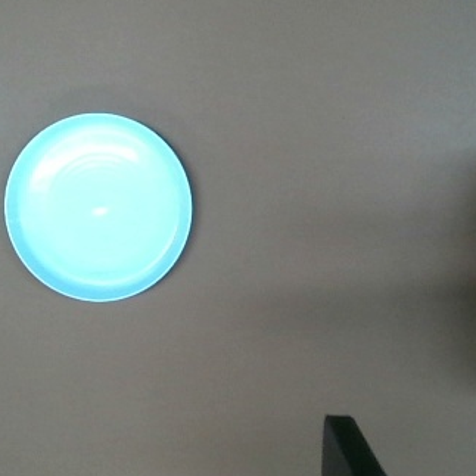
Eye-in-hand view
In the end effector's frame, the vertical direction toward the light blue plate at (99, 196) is up.
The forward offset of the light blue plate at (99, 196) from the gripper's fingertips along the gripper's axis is 42 cm.
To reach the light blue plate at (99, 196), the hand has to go left.
